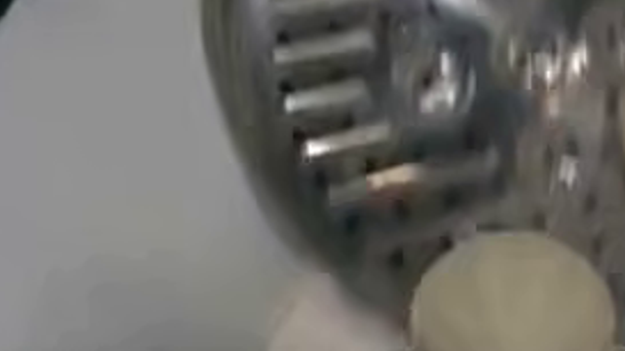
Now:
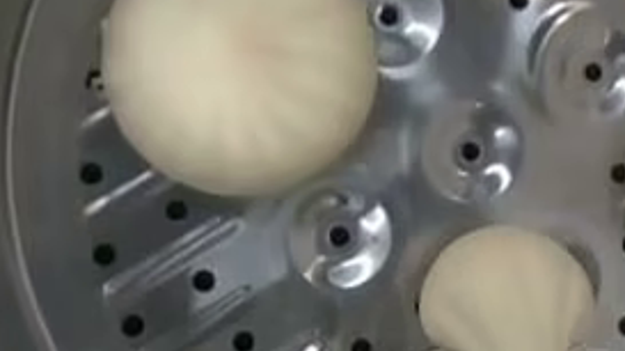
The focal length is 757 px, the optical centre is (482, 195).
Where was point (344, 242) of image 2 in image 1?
[430, 82]
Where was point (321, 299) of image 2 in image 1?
[404, 114]
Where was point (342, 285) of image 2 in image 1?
[420, 110]
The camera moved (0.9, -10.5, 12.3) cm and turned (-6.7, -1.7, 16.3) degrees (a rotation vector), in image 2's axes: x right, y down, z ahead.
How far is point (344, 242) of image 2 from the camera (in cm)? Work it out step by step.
Match in image 1: (430, 82)
Lens distortion: small
Without the rotation = (430, 82) rotated by (6.7, 1.7, -16.3) degrees = (408, 8)
Disparity in y = 8 − 242 = -234 px
Pixels from centre = 8 − 195 = -187 px
Depth = (focal length × move down − pixels from centre × move ahead) / disparity = (757 × (-10.5) − (-187) × 12.3) / (-234) = (-7948.5 − (-2300.1)) / (-234) = -5648.4 / (-234) = 24.1 cm
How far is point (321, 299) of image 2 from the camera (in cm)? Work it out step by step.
Match in image 1: (404, 114)
Lens distortion: small
Without the rotation = (404, 114) rotated by (6.7, 1.7, -16.3) degrees = (393, 47)
Disparity in y = 47 − 299 = -252 px
Pixels from centre = 47 − 195 = -148 px
Depth = (focal length × move down − pixels from centre × move ahead) / disparity = (757 × (-10.5) − (-148) × 12.3) / (-252) = (-7948.5 − (-1820.4)) / (-252) = -6128.1 / (-252) = 24.3 cm
